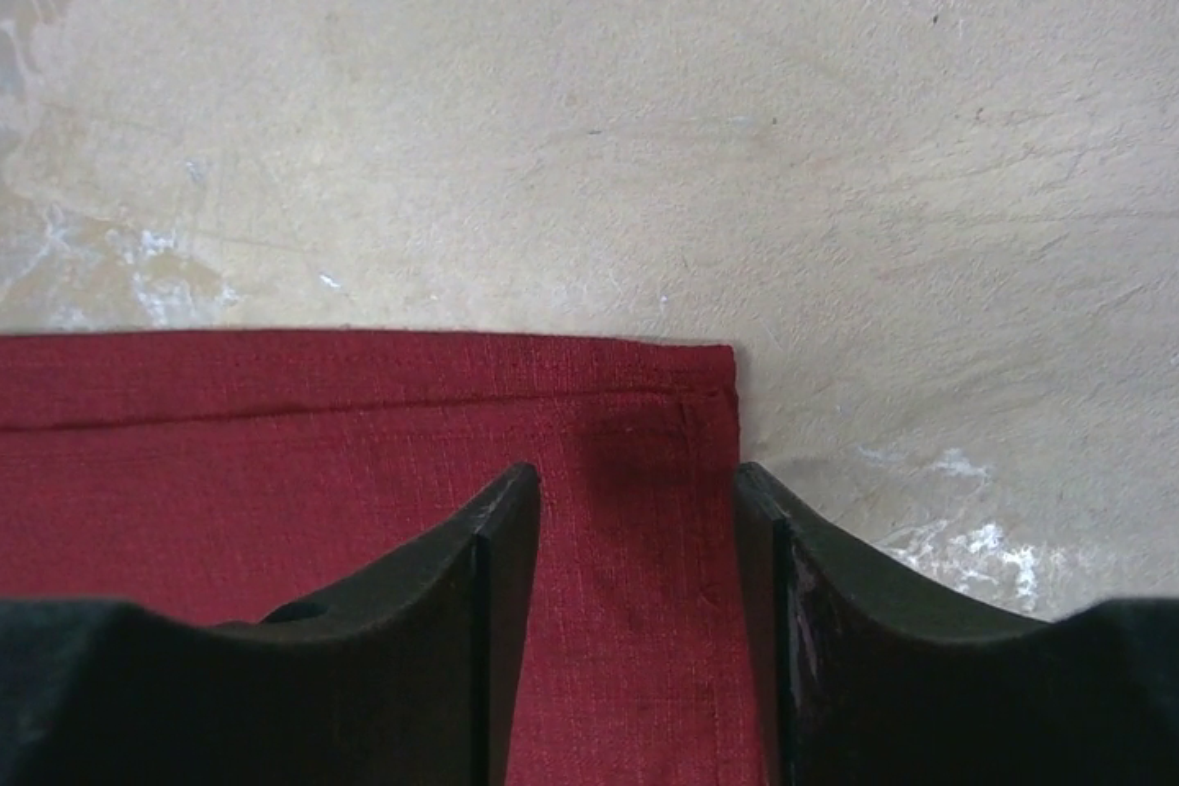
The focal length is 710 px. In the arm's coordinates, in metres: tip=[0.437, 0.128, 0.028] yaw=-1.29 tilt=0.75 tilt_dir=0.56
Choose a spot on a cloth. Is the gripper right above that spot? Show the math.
Cloth: pixel (182, 470)
Spot straight below the gripper: (651, 459)
Error right in the image ≈ -0.131 m
Error up in the image ≈ -0.011 m
Image right, in the arm's axes = (cos(yaw), sin(yaw)) = (cos(-1.29), sin(-1.29)) = (0.277, -0.961)
Image up, in the arm's axes = (-sin(yaw), cos(yaw)) = (0.961, 0.277)
Move = error right × image right + error up × image up = -0.131 × (0.277, -0.961) + (-0.011) × (0.961, 0.277) = (-0.047, 0.123) m
Goal = tip + move = (0.437, 0.128) + (-0.047, 0.123) = (0.390, 0.251) m
Distance to move = √((-0.047)² + 0.123²) = 0.132 m
Lined up (within 0.02 m)? 0.132 ≥ 0.02, so no
